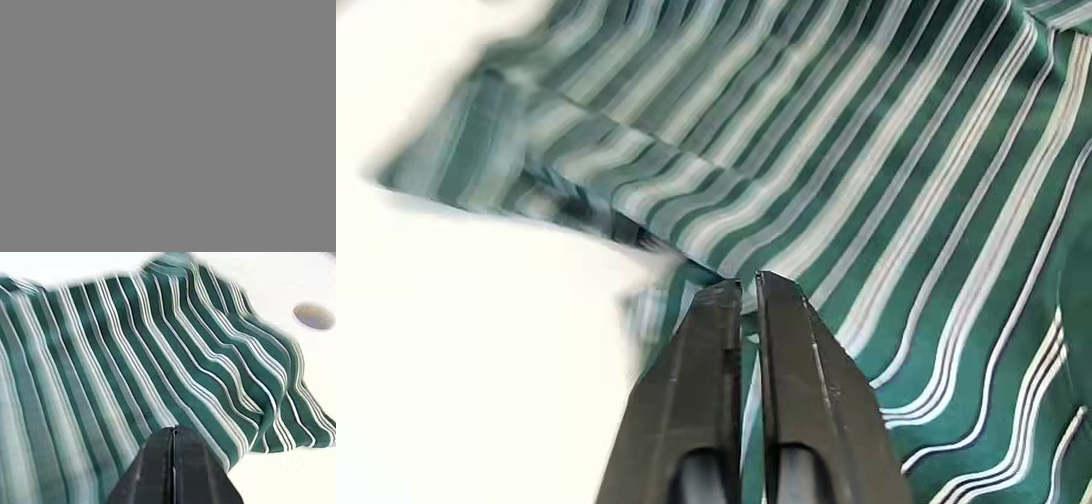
### With the surface at <30, 456> as zero, what's the depth of the surface at <295, 294>?
Roughly 5.9 inches

### Estimate how far from the lens the surface at <232, 291> is.
Roughly 11.4 inches

### Range to the surface at <162, 319>?
Roughly 10.0 inches

